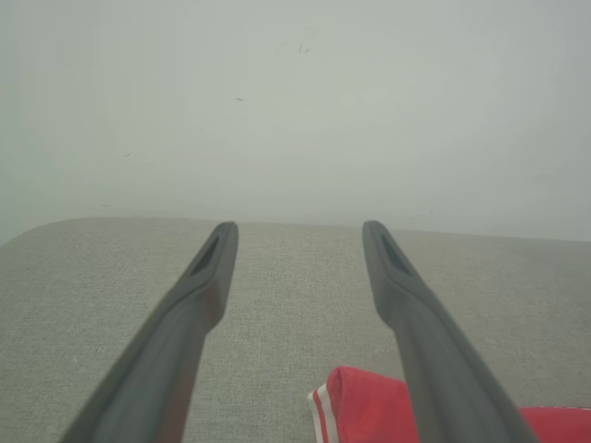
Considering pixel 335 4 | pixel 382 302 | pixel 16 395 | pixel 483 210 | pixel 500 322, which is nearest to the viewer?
pixel 382 302

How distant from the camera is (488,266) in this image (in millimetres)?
412

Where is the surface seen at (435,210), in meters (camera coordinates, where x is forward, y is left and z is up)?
(0.669, -0.301, 0.024)

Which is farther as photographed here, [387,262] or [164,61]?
[164,61]

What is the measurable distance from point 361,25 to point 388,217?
1.212ft

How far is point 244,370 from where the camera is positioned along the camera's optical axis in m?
0.261

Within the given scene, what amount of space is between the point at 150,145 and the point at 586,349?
0.696 m

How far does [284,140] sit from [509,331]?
0.458 m

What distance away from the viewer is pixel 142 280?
350 mm

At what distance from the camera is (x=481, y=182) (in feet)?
2.101

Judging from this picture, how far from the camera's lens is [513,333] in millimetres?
307

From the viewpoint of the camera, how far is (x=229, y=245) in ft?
0.311

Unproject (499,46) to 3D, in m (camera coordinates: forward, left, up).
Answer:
(0.524, -0.360, 0.311)

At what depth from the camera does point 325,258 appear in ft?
1.351

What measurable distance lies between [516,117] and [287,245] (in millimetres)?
518

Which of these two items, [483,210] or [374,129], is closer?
[374,129]

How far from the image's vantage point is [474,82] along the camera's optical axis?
0.551 metres
